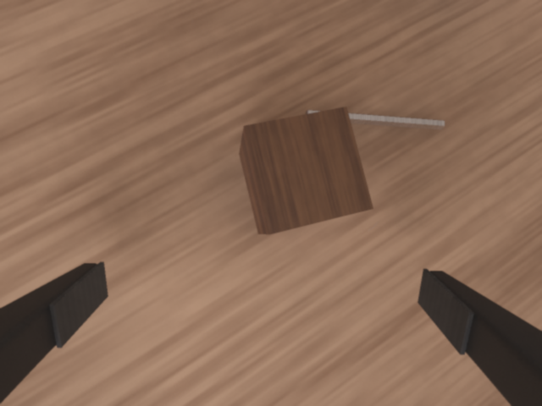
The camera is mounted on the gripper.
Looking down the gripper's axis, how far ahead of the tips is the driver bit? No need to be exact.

2 in

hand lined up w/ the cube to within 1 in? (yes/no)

no

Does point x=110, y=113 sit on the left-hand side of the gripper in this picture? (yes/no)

yes

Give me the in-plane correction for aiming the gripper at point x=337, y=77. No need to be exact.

right by 1 in, up by 3 in

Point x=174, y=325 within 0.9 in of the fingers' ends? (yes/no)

no

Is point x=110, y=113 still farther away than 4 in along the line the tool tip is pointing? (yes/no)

no

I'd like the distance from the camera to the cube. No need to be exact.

4 in

